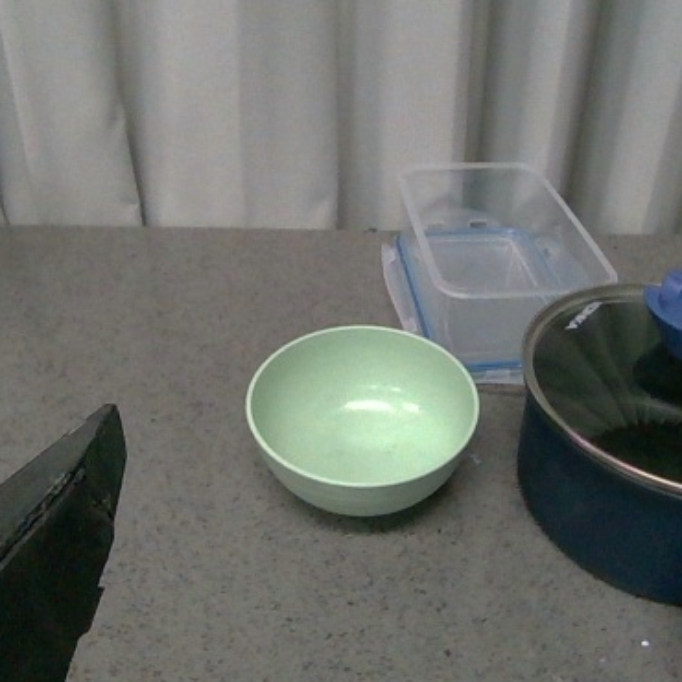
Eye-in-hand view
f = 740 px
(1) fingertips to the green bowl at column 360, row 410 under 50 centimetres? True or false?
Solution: True.
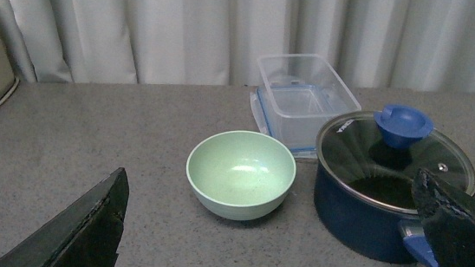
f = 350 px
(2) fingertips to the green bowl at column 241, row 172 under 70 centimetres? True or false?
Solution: True.
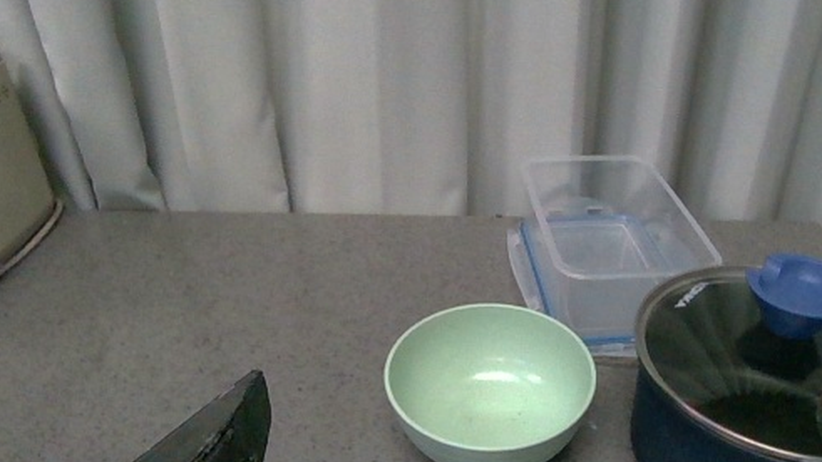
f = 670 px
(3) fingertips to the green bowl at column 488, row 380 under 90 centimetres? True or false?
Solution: True.
